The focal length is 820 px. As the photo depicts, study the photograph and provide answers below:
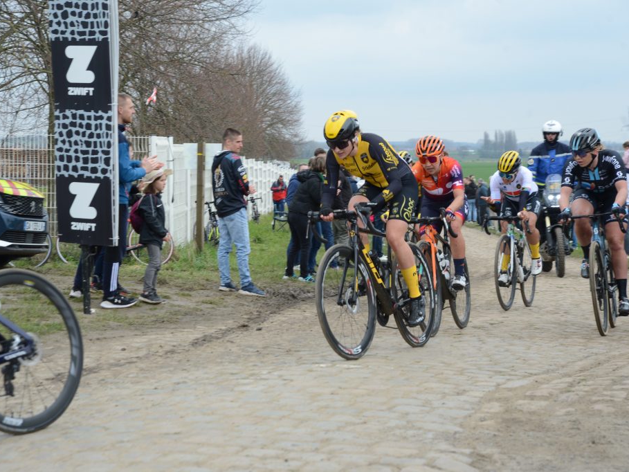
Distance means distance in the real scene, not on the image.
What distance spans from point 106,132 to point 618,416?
20.5 ft

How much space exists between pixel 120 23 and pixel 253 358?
14228mm

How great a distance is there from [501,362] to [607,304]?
2806 mm

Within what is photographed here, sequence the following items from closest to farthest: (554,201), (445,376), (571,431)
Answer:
(571,431), (445,376), (554,201)

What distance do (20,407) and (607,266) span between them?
7022 millimetres

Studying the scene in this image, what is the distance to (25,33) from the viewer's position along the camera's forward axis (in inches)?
753

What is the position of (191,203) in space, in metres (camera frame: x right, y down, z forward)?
(-2.84, -0.74, 18.82)

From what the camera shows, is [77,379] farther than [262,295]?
No

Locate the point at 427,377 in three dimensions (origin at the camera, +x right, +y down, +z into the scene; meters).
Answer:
(0.89, 1.12, 6.45)

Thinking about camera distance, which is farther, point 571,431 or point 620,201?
point 620,201

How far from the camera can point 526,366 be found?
7.04 meters

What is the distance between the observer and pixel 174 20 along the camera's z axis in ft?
66.6

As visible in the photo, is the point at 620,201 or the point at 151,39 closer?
the point at 620,201

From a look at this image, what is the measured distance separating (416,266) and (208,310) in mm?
3635

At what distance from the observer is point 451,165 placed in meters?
9.86

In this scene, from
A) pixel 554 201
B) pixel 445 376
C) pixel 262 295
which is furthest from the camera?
pixel 554 201

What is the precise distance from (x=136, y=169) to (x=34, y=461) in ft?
19.3

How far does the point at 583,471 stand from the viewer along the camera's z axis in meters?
4.25

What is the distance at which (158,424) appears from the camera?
5091 millimetres

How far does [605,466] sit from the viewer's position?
431cm

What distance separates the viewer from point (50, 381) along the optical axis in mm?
4929

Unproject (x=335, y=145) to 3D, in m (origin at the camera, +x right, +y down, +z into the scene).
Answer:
(0.19, -0.81, 7.34)

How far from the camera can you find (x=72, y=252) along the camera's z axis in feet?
46.3
